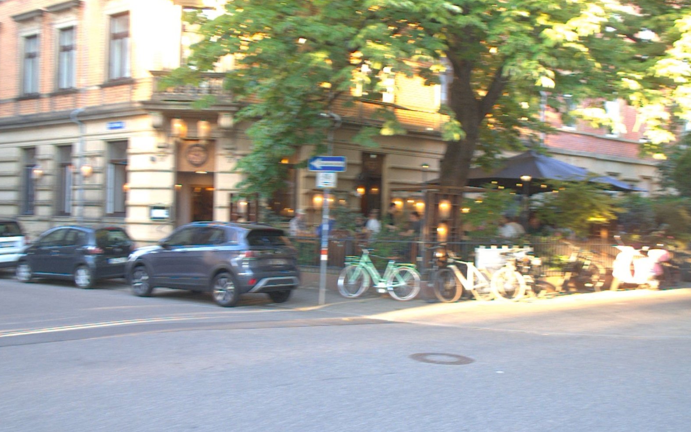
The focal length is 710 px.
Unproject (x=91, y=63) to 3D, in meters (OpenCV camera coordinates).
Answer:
(-7.92, -4.52, 21.72)

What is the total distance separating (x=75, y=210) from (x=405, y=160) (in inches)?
431

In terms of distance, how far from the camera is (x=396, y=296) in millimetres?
15142

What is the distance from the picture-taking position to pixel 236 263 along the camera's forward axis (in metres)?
13.5

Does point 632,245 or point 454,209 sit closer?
point 454,209

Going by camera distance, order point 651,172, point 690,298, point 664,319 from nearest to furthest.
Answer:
1. point 664,319
2. point 690,298
3. point 651,172

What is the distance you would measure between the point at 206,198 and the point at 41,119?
6.39 meters

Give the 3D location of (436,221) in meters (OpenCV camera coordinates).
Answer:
(1.99, 0.11, 15.53)

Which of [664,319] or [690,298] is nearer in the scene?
[664,319]

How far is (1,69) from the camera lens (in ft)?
81.3

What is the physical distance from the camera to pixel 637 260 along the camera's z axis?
62.1 feet

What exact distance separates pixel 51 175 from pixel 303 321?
14.7m

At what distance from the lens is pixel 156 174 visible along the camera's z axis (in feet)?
66.0

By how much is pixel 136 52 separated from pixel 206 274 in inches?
371

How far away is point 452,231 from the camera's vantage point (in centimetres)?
1586

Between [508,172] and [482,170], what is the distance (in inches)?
49.0

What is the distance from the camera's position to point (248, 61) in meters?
12.6

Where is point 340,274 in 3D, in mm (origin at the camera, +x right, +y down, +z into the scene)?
(-121, 1311, 16516)

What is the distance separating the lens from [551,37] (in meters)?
10.7

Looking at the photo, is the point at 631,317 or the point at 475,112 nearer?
the point at 631,317

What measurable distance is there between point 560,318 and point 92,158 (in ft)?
48.9

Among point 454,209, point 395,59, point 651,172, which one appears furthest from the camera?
point 651,172

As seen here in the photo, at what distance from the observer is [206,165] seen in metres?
20.4
